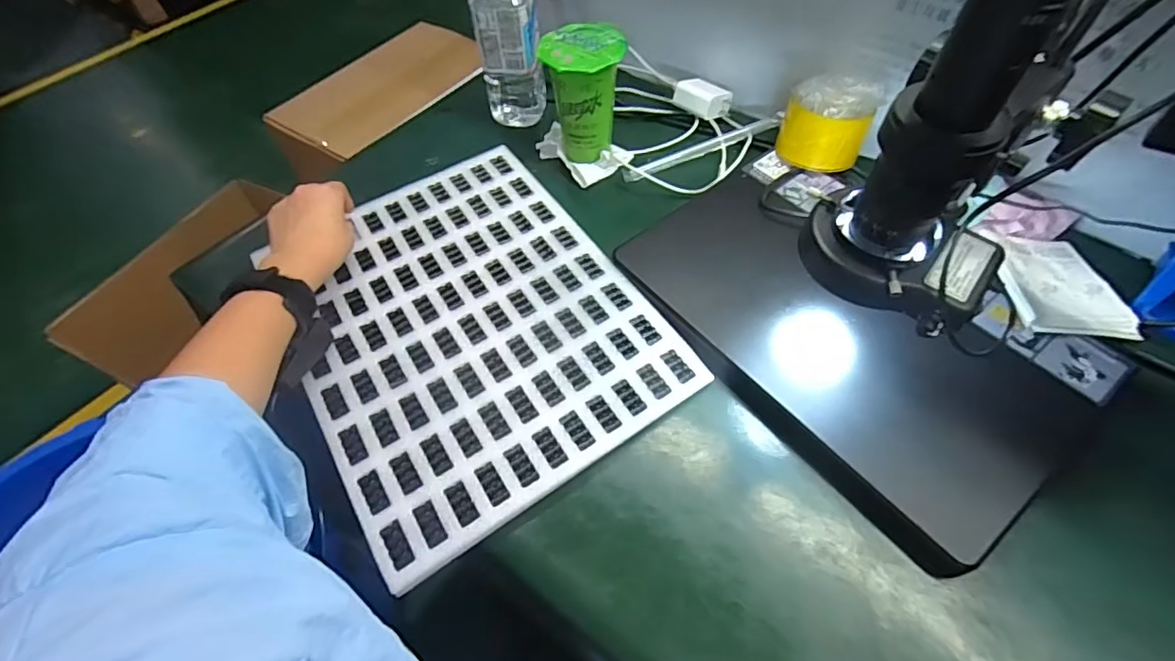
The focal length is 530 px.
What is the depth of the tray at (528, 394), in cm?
50.2
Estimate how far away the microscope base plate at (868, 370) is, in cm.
46.4
